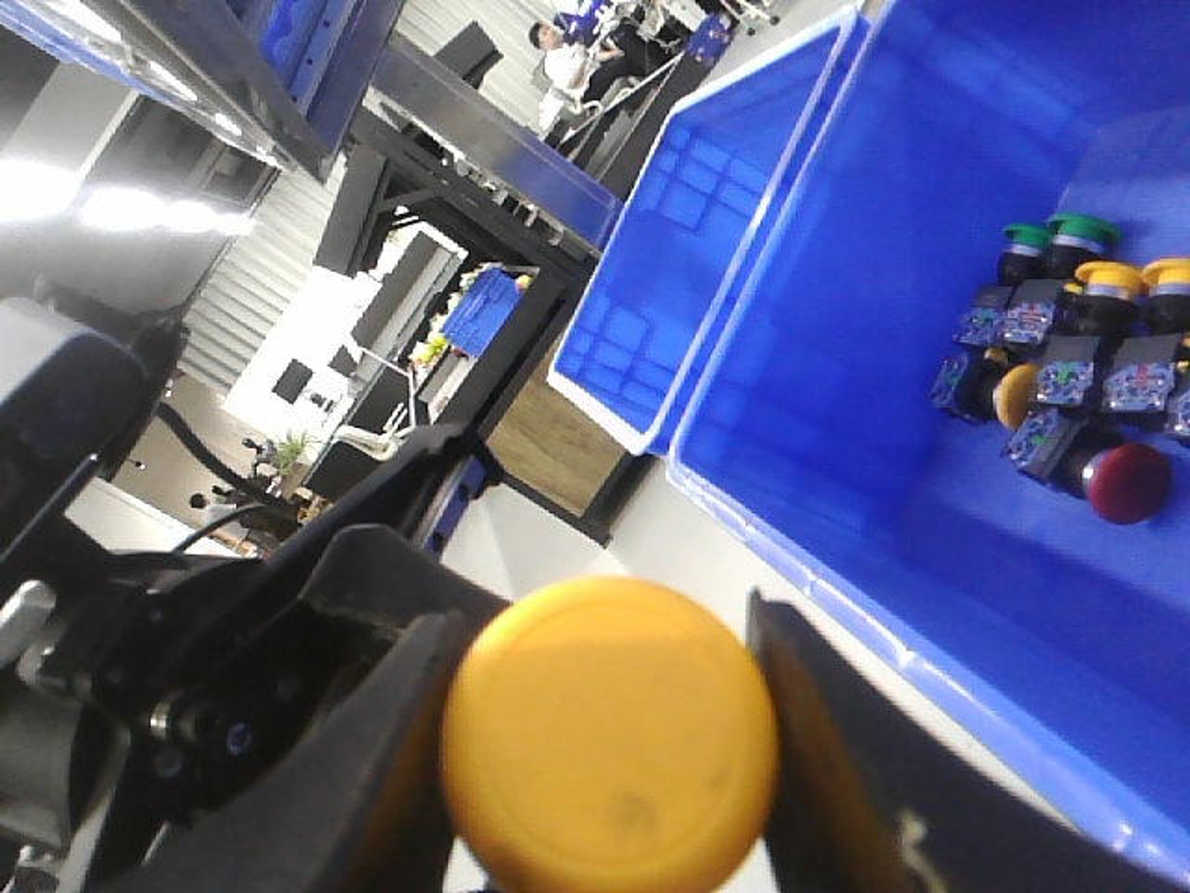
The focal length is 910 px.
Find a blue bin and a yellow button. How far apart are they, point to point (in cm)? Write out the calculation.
Blue bin: at (733, 147), depth: about 95.5 cm
Yellow button: at (608, 730), depth: about 10.3 cm
Offset in the image plane: about 35.5 cm
Depth offset = 95.5 - 10.3 = 85.2 cm
Distance = sqrt(offset in the image plane^2 + depth offset^2) = sqrt(35.5^2 + 85.2^2) = 92.3 cm
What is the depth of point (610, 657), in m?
0.108
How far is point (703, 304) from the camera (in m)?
0.998
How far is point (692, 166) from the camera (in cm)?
97.6
